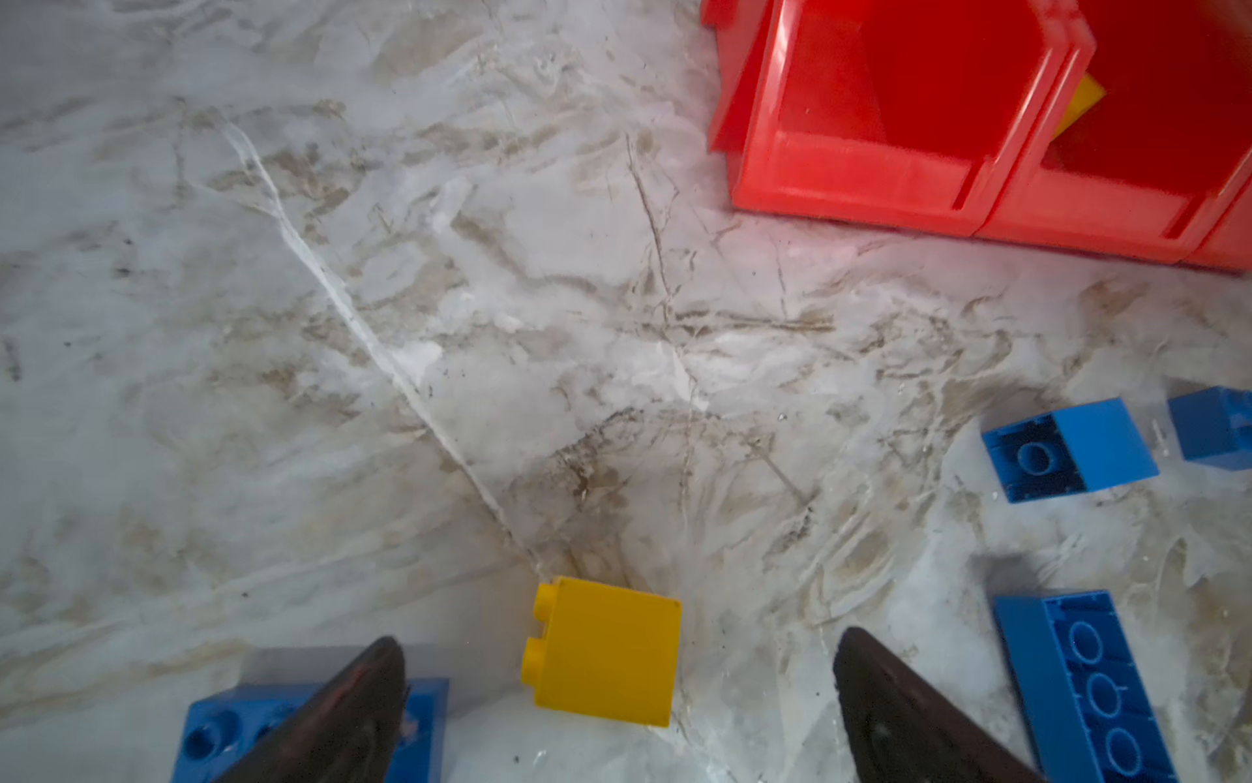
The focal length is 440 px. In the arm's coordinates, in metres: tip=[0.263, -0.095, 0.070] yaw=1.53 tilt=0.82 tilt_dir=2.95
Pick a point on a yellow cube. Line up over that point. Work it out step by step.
Yellow cube: at (602, 664)
Going straight down, the gripper lands at: (594, 647)
Error right in the picture: about 0.002 m
Error up in the picture: about -0.005 m
Picture right, in the arm's axes = (cos(yaw), sin(yaw)) = (cos(1.53), sin(1.53)) = (0.041, 0.999)
Picture up, in the arm's axes = (-sin(yaw), cos(yaw)) = (-0.999, 0.041)
Move = error right * picture right + error up * picture up = 0.002 * (0.041, 0.999) + (-0.005) * (-0.999, 0.041) = (0.005, 0.002) m
Target = tip + move = (0.263, -0.095) + (0.005, 0.002) = (0.268, -0.093) m
Length of the move = sqrt(0.005^2 + 0.002^2) = 0.005 m
Lined up to begin with (within 0.02 m)? 0.005 < 0.02, so yes
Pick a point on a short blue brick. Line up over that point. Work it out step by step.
Short blue brick: at (1076, 449)
Going straight down, the gripper lands at: (594, 647)
Error right in the picture: about 0.191 m
Error up in the picture: about 0.061 m
Picture right, in the arm's axes = (cos(yaw), sin(yaw)) = (cos(1.53), sin(1.53)) = (0.041, 0.999)
Picture up, in the arm's axes = (-sin(yaw), cos(yaw)) = (-0.999, 0.041)
Move = error right * picture right + error up * picture up = 0.191 * (0.041, 0.999) + 0.061 * (-0.999, 0.041) = (-0.053, 0.193) m
Target = tip + move = (0.263, -0.095) + (-0.053, 0.193) = (0.210, 0.098) m
Length of the move = sqrt((-0.053)^2 + 0.193^2) = 0.200 m
Lined up to begin with (within 0.02 m)? 0.200 >= 0.02, so no
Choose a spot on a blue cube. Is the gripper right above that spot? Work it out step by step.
Blue cube: at (237, 716)
Going straight down, the gripper lands at: (594, 647)
Error right in the picture: about -0.095 m
Error up in the picture: about -0.015 m
Picture right, in the arm's axes = (cos(yaw), sin(yaw)) = (cos(1.53), sin(1.53)) = (0.041, 0.999)
Picture up, in the arm's axes = (-sin(yaw), cos(yaw)) = (-0.999, 0.041)
Move = error right * picture right + error up * picture up = -0.095 * (0.041, 0.999) + (-0.015) * (-0.999, 0.041) = (0.011, -0.096) m
Target = tip + move = (0.263, -0.095) + (0.011, -0.096) = (0.274, -0.191) m
Length of the move = sqrt(0.011^2 + (-0.096)^2) = 0.097 m
Lined up (within 0.02 m)? 0.097 >= 0.02, so no
